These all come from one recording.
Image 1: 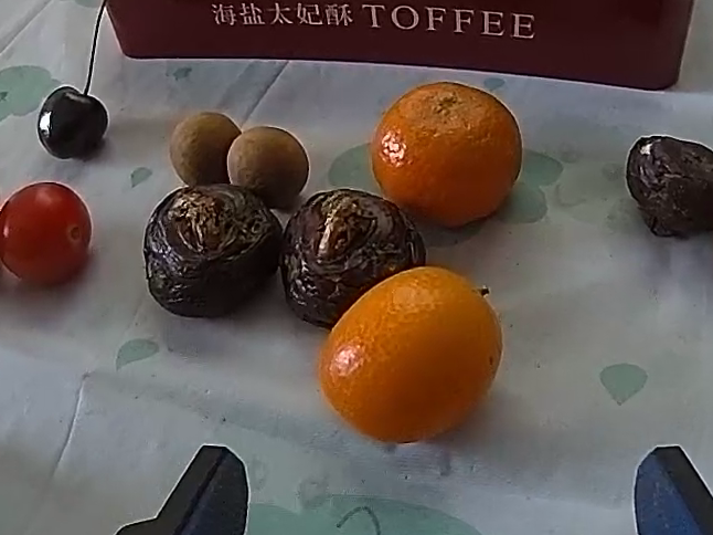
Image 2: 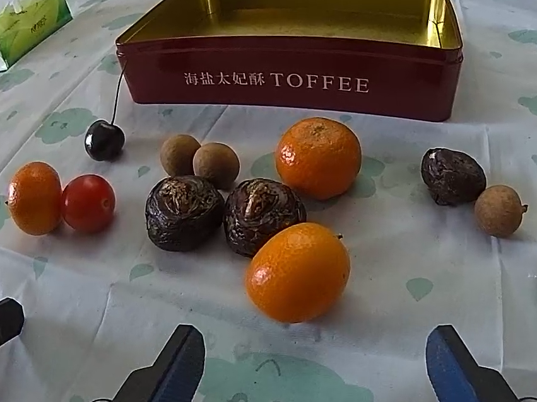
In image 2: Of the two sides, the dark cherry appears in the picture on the left.
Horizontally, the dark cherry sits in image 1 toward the left.
